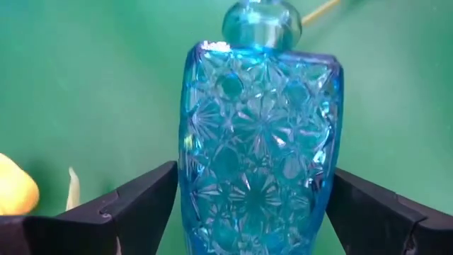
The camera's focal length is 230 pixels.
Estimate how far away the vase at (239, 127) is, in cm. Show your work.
Actual span ≈ 6.9 cm
Edge pixels: (179, 127), (341, 127)
Apparent span = 341 - 179 = 162 px
Depth = focal length × actual span / apparent span = 230 × 6.9 / 162 = 9.8 cm
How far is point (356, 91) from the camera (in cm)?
16.7
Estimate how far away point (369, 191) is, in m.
0.07
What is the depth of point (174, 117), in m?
0.16
